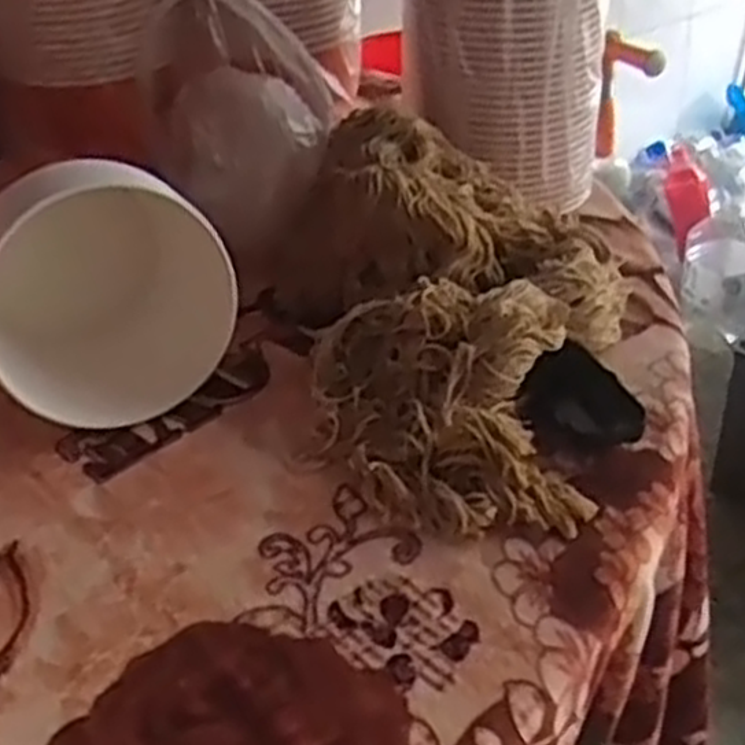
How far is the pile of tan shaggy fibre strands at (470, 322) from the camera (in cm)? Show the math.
Edge pixels: (432, 127), (435, 532)
Physical span: about 28.7 cm
Span in pixels = sqrt((435 - 432)^2 + (532 - 127)^2) = 405 px
Focal length: about 1050 px
Depth = focal length * physical span / span in pixels = 1050 * 28.7 / 405 = 74.4 cm
